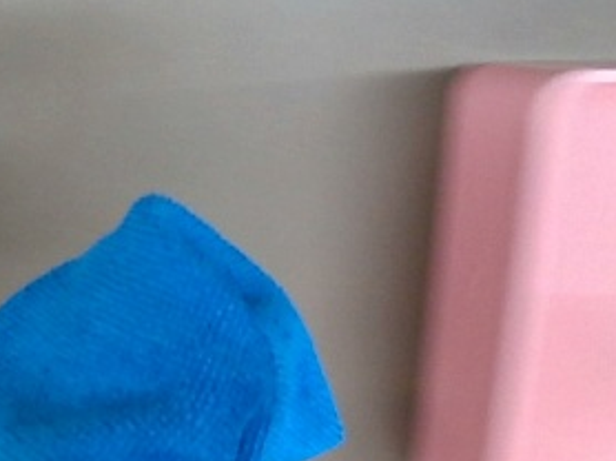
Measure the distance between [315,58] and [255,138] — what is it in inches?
1.55

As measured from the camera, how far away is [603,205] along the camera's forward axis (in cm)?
39.1

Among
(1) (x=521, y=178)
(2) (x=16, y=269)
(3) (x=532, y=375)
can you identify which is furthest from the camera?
(3) (x=532, y=375)

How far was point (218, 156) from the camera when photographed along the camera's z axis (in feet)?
1.149

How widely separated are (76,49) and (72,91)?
0.055 ft

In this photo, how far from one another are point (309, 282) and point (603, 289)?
0.433ft

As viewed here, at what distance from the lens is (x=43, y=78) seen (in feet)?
1.071

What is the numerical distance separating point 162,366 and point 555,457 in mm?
345

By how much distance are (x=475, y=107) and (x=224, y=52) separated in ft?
0.326

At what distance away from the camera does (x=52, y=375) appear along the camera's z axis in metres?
0.123

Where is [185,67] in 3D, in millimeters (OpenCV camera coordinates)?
(-49, -64, 337)

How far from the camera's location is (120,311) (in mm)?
130

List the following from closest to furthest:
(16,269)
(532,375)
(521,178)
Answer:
(521,178), (16,269), (532,375)

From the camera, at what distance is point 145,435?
11.7 centimetres

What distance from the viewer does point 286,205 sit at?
14.26 inches

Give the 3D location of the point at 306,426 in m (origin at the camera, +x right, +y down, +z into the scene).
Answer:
(-0.001, 0.034, 0.151)

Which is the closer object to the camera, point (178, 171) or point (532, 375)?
point (178, 171)

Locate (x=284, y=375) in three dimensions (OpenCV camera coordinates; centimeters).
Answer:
(-0.4, 2.4, 14.5)

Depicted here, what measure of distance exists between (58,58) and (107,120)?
31 millimetres

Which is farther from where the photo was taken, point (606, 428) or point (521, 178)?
point (606, 428)

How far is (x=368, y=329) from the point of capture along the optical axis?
0.387 meters

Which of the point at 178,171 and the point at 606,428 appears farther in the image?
the point at 606,428

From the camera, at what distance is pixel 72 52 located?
0.326 metres
